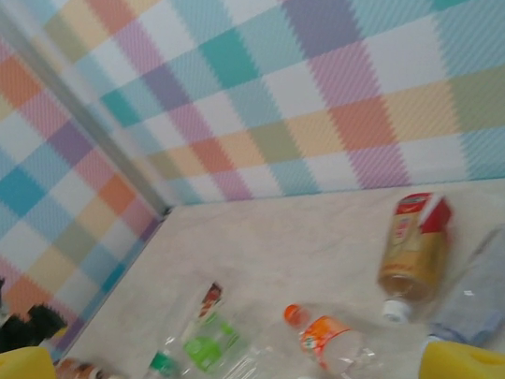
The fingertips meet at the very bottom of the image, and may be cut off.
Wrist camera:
the bottles at (327,341) horizontal side vs hand: right
the bottles at (327,341) depth (from camera): 42.7 centimeters
